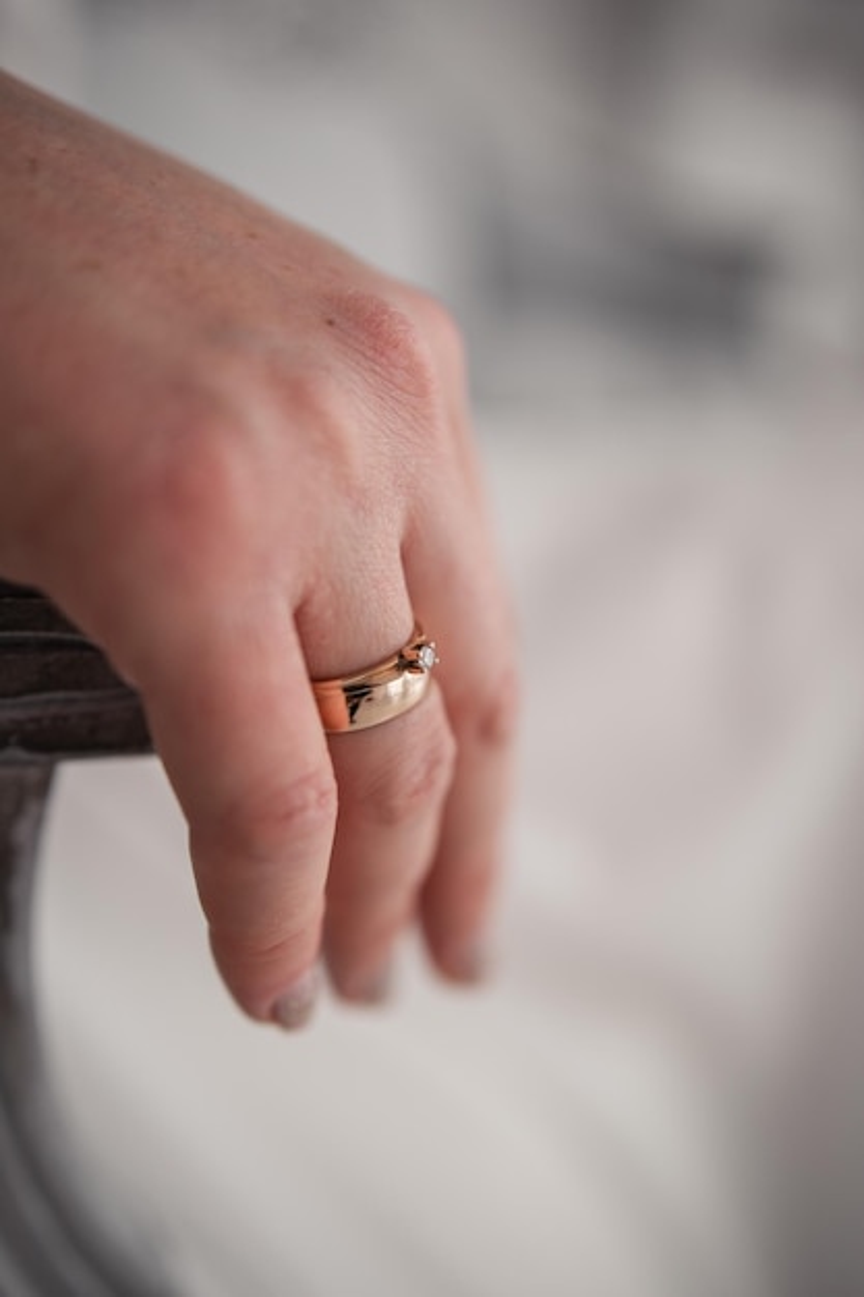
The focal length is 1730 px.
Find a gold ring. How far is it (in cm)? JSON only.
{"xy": [378, 688], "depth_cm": 25.9}
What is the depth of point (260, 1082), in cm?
38.1
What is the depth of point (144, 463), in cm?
22.7
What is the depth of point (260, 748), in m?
0.24
